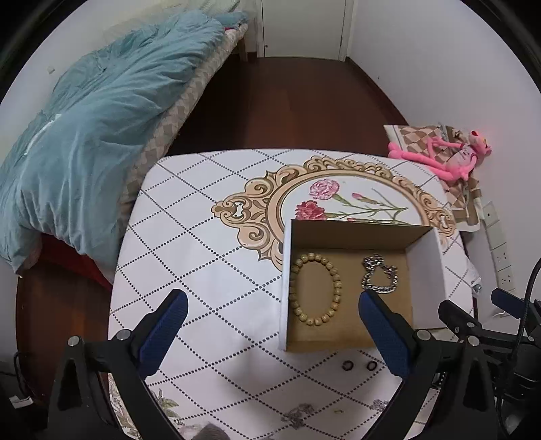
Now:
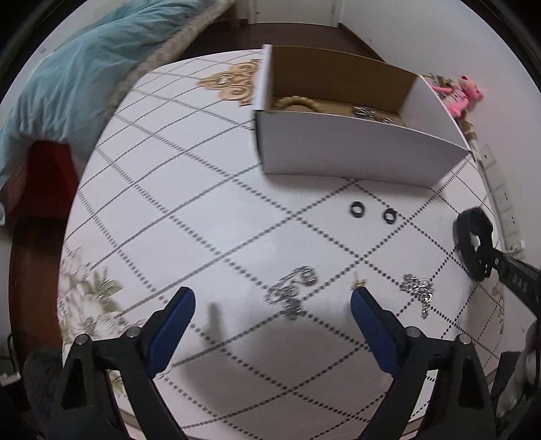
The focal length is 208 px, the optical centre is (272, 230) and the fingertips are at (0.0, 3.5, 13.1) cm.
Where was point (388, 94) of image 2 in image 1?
[399, 237]
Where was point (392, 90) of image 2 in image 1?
[402, 234]
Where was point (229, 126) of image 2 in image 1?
[250, 287]
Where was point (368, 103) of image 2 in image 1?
[379, 248]
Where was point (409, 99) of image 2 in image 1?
[418, 246]
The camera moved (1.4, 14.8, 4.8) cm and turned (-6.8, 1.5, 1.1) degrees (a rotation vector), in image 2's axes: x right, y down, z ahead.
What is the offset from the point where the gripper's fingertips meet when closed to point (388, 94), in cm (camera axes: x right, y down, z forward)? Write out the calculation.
Match in image 1: (399, 237)
Lens distortion: too large to triangulate
Depth: about 18.3 cm
Right of the camera: about 14.1 cm
Down from the camera: about -16.4 cm
From the fingertips = (right, down, depth) - fingertips = (14.1, -16.4, 18.3) - (0.0, 3.5, 13.1) = (14.1, -19.9, 5.2) cm
Between the fingers? no
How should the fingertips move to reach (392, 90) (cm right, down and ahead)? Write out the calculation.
Match in image 1: (402, 234)
Lens distortion: too large to triangulate
Depth: about 17.5 cm
Right of the camera: about 14.2 cm
Down from the camera: about -16.6 cm
From the fingertips = (right, down, depth) - fingertips = (14.2, -16.6, 17.5) - (0.0, 3.5, 13.1) = (14.2, -20.1, 4.4) cm
Between the fingers? no
